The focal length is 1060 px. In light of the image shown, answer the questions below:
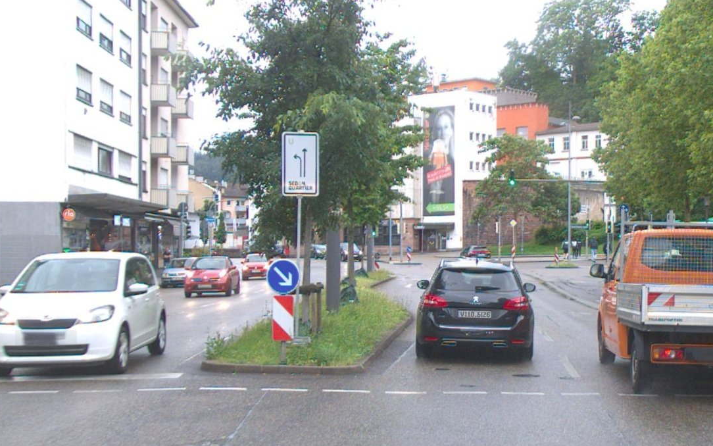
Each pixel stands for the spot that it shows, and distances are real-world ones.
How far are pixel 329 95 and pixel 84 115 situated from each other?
3689 centimetres

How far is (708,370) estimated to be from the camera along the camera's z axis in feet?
39.7

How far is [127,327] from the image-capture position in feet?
46.2

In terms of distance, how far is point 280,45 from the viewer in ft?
52.6

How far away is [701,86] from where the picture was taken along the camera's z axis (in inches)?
1183

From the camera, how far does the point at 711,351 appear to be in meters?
11.0

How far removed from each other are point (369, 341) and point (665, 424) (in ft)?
21.5

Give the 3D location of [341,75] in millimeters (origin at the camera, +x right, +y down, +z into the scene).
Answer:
(-222, -2072, 15932)

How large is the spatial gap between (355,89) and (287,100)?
1.60m

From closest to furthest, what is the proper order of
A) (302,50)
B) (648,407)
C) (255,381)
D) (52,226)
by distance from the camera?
(648,407) → (255,381) → (302,50) → (52,226)

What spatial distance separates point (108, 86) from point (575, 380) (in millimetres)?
43944

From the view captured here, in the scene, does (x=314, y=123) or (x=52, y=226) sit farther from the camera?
(x=52, y=226)

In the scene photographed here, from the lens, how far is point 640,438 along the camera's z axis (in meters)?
9.10

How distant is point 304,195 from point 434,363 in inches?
118

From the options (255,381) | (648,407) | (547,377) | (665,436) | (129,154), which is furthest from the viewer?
(129,154)

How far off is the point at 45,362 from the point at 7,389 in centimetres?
127

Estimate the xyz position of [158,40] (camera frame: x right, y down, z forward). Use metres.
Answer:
(-11.23, -9.92, 62.90)

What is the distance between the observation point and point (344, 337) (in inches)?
624

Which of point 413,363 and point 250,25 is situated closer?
point 413,363

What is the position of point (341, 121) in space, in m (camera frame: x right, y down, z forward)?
(-0.21, -1.38, 15.35)

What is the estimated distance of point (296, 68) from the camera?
16701mm

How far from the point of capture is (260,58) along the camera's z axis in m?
16.2

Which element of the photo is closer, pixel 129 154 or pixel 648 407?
pixel 648 407
